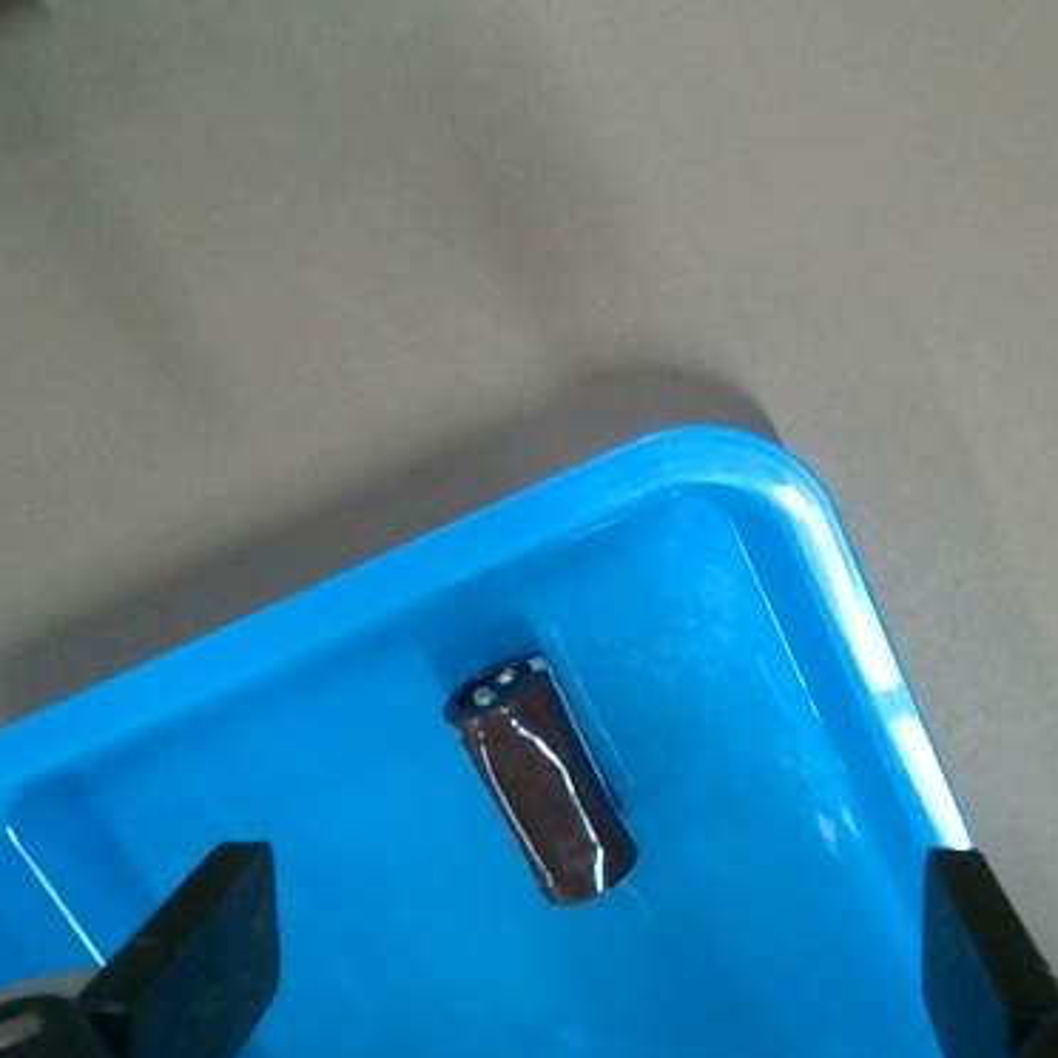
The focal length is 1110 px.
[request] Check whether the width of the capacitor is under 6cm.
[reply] yes
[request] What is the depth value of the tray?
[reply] 26.0cm
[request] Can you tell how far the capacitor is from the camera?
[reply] 27.9cm
